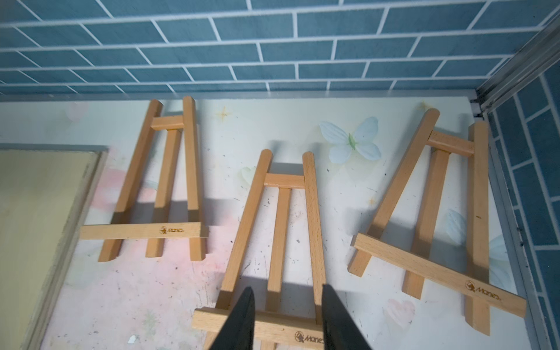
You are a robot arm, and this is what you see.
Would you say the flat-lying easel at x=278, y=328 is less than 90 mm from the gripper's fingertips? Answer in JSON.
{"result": false}
